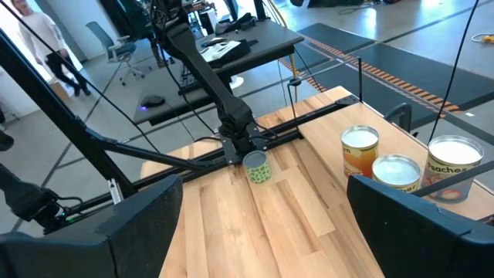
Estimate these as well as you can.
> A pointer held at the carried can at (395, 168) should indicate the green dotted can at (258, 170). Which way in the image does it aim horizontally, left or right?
left
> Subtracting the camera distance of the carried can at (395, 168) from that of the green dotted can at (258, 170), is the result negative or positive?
positive
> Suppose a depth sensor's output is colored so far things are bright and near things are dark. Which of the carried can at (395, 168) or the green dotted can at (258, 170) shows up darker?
the carried can
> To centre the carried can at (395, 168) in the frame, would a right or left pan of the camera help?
right
